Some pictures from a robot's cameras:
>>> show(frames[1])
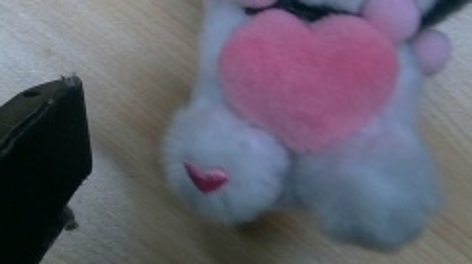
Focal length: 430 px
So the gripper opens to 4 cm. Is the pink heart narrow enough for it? Yep
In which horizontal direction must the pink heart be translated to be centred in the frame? Left
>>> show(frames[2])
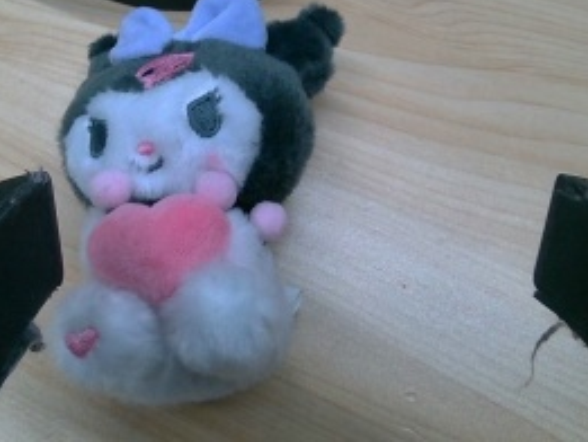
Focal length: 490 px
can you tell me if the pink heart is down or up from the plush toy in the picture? Down
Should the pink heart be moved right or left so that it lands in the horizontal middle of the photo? Right
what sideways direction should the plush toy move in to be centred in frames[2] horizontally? Right
